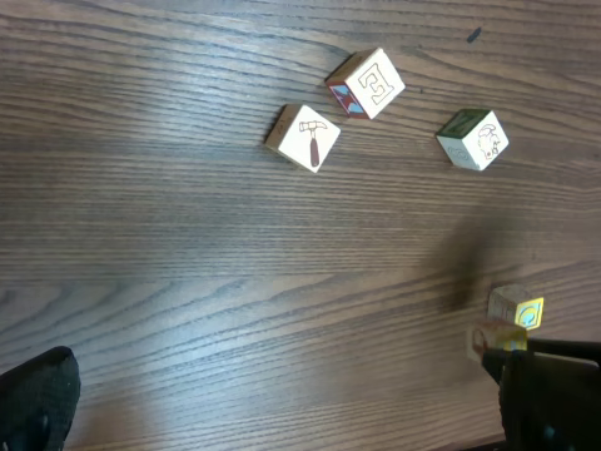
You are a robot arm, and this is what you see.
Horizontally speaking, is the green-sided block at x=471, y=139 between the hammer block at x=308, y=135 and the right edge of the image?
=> yes
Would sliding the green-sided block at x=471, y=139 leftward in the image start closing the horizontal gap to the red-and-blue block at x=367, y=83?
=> yes
